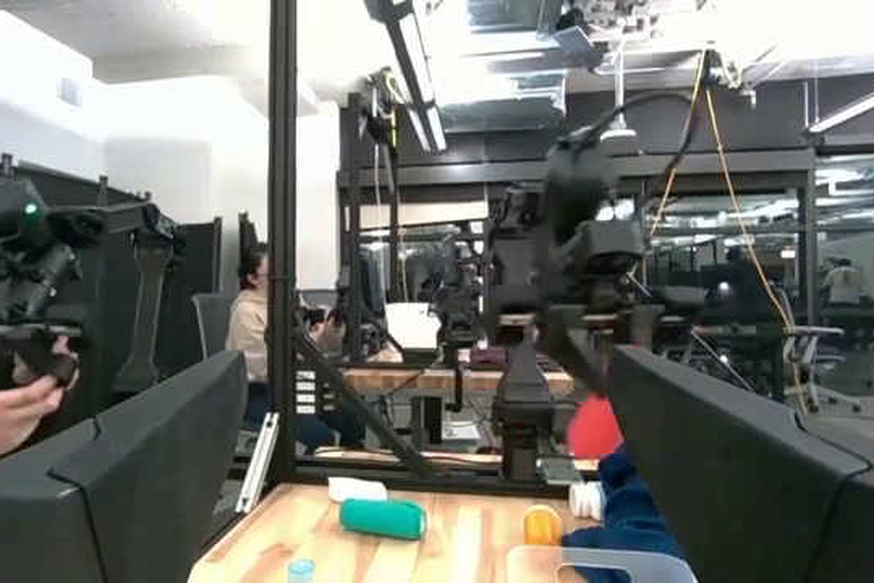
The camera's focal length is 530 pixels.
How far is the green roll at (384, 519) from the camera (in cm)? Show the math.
Actual span ≈ 10.1 cm
Edge pixels: (340, 518), (424, 521)
Span in the image = √((424 - 340)² + (521 - 518)²) = 84 px
Distance from the camera = focal length × actual span / span in the image = 530 × 10.1 / 84 = 63.7 cm
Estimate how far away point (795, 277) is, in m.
4.111
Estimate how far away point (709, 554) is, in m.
0.079
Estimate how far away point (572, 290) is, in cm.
45.4
